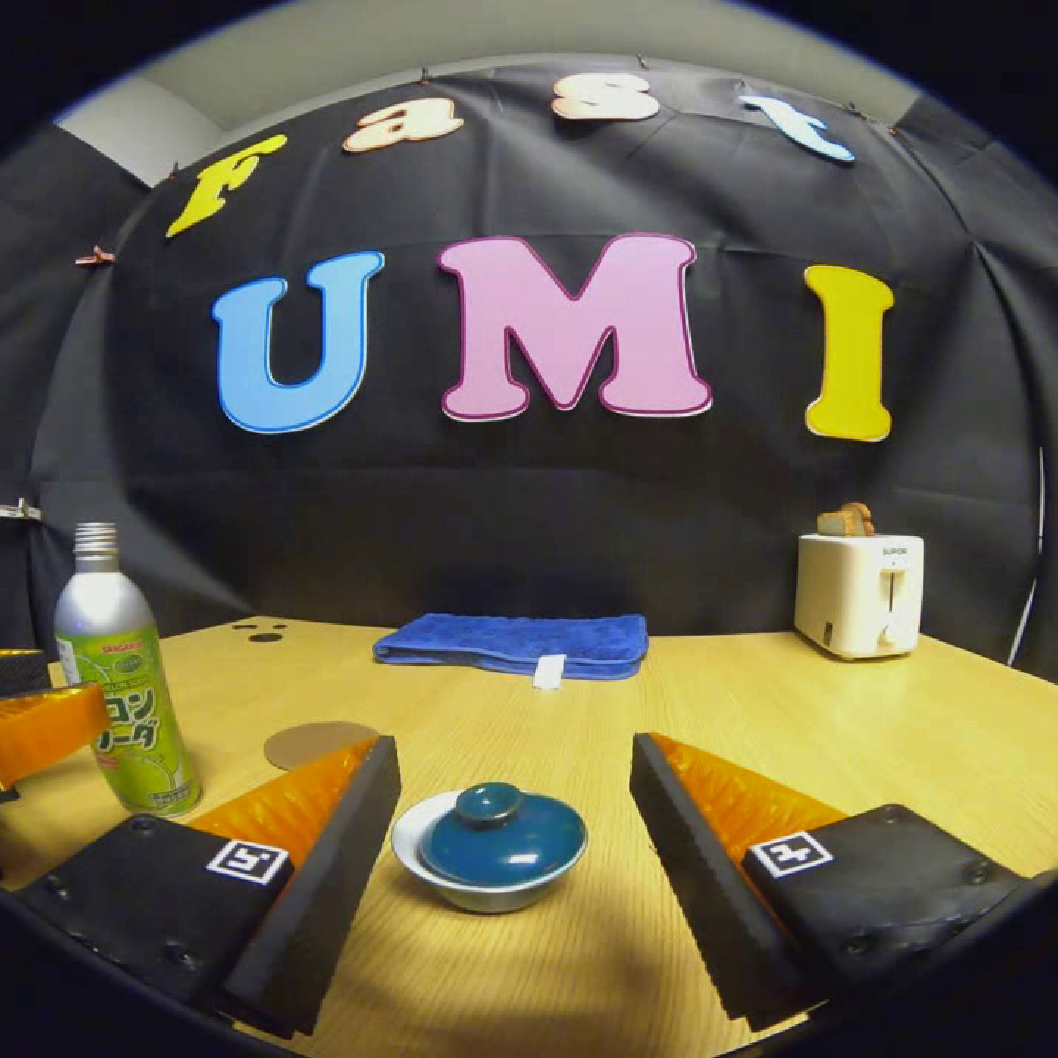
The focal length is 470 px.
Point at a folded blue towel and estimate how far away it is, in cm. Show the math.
Location: (515, 644)
Edges: (375, 644), (647, 646)
Size in pixels = sqrt((647 - 375)^2 + (646 - 644)^2) = 272 px
Physical size ≈ 37.1 cm
Depth = focal length * physical size / size in pixels = 470 * 37.1 / 272 = 64.1 cm
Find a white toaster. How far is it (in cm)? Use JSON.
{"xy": [860, 591], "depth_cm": 45.8}
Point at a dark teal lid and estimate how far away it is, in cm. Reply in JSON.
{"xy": [492, 841], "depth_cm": 13.9}
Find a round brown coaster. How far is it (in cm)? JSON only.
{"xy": [316, 741], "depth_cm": 34.2}
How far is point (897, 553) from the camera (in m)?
0.424
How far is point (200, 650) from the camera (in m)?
0.602
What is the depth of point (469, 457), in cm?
68.9
